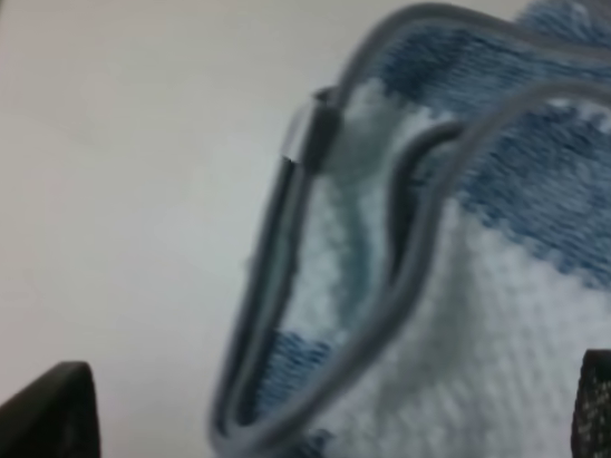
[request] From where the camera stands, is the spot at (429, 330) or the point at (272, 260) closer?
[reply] the spot at (429, 330)
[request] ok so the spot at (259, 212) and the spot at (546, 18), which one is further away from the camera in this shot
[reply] the spot at (259, 212)
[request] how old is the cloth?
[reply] Can't tell its age from a photo.
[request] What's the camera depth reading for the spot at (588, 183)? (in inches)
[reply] about 7.5 inches
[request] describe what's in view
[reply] A blurry close-up of a folded blue and white fuzzy cloth with grey edging on a pale surface, with dark gripper tips at the bottom left and right corners.
